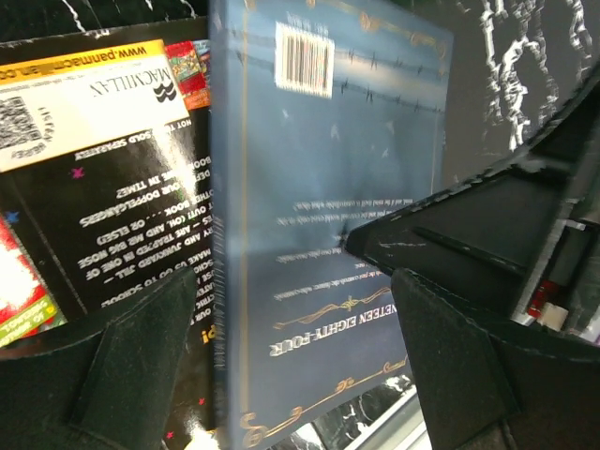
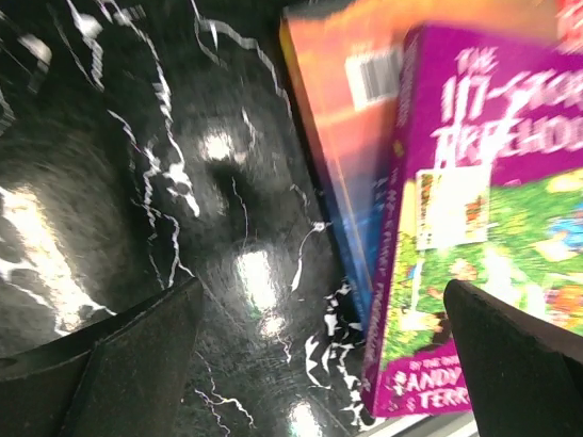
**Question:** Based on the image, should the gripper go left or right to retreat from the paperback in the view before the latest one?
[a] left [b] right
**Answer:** b

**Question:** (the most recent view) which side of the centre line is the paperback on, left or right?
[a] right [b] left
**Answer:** a

